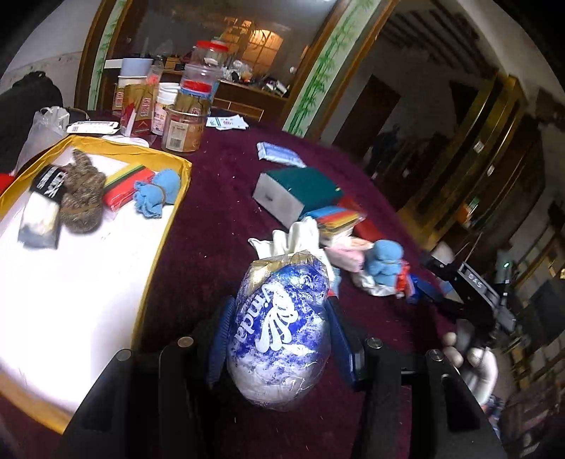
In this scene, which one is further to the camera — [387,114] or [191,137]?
[387,114]

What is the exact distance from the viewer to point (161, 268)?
0.616 feet

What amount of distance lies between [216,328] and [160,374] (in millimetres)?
34

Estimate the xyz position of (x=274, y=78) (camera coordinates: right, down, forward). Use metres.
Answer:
(-0.025, -1.025, 1.060)

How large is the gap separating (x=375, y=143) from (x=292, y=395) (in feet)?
11.578

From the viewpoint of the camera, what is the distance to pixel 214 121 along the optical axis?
521 mm

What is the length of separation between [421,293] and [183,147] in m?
0.485

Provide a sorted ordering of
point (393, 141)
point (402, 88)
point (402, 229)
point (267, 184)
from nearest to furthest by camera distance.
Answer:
point (267, 184), point (402, 229), point (393, 141), point (402, 88)

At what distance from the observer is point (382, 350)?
6.7 centimetres

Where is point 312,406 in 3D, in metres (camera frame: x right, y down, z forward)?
(0.030, 0.143, 0.150)

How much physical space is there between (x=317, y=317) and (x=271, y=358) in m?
0.030

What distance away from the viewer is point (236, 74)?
3.005 ft

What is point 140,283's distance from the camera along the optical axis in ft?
0.537

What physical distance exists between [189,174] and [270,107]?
3.576ft

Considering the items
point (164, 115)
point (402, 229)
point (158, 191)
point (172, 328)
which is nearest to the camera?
point (172, 328)

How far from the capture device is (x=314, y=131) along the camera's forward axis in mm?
1281

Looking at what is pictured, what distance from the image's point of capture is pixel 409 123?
347.9cm

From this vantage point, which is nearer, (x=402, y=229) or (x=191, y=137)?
(x=191, y=137)

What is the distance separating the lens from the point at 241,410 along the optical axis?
0.130 meters

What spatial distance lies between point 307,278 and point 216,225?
0.178 m

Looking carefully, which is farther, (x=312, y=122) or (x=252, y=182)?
(x=312, y=122)

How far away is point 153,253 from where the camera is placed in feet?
0.627

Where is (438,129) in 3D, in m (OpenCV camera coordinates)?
(3.089, -2.221, 2.889)
